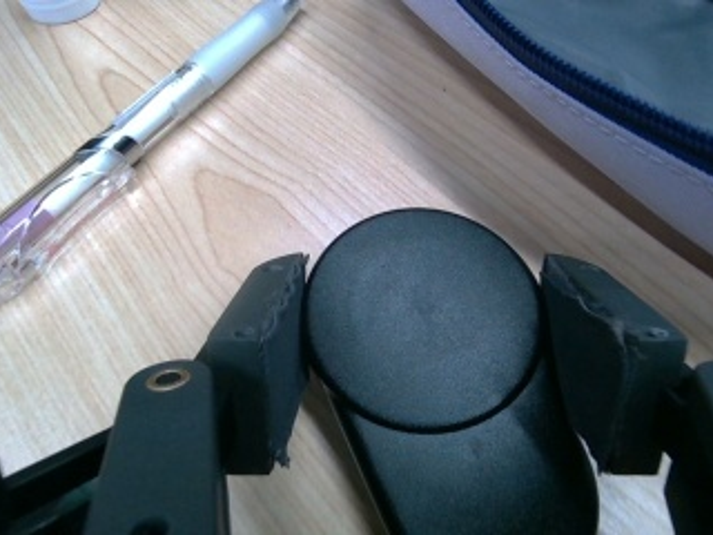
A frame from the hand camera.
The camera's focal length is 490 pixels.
<question>Estimate depth: the surface at (379,429). Give it in cm. Answer in JSON.</question>
<answer>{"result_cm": 8.1}</answer>
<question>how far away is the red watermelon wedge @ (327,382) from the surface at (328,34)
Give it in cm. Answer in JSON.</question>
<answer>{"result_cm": null}</answer>
<question>Hey, which is nearer the camera, the surface at (451,154) or the surface at (435,462)? Answer in JSON.</question>
<answer>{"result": "surface at (435,462)"}</answer>
